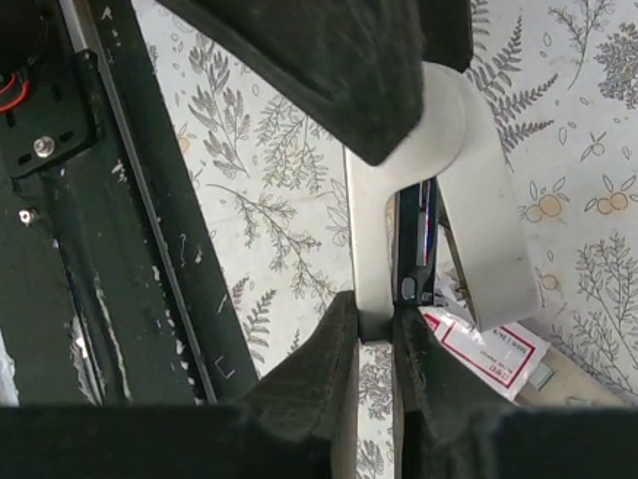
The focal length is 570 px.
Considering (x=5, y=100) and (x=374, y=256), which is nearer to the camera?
(x=374, y=256)

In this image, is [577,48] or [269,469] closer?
[269,469]

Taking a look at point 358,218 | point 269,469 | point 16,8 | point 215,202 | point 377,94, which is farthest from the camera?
point 16,8

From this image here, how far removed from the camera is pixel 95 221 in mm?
398

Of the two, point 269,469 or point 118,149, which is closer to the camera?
point 269,469

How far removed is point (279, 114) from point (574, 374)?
23.3 centimetres

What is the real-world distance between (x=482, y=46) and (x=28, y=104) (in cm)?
31.2

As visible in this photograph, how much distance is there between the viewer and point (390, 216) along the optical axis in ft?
0.408

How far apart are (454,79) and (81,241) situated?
336 mm

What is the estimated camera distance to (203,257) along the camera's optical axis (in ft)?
1.225

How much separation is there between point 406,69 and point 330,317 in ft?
0.195

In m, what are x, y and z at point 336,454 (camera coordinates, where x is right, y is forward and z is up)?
(0.003, 0.085, -0.032)

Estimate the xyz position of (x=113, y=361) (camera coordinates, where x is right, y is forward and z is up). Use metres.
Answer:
(-0.130, 0.379, -0.078)

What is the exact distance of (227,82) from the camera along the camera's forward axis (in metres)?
0.384

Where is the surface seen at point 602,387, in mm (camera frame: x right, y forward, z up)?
(147, 283, -77)

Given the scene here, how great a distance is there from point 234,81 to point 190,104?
34 millimetres

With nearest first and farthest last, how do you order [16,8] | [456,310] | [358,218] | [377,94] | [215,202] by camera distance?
[377,94], [358,218], [456,310], [215,202], [16,8]

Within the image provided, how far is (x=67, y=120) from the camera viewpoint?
0.407 metres

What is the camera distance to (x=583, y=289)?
11.67 inches

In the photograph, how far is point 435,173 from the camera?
11.9 centimetres

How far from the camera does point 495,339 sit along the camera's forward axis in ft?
0.949

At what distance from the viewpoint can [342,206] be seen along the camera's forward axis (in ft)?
1.137

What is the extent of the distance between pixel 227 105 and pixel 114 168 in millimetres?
88
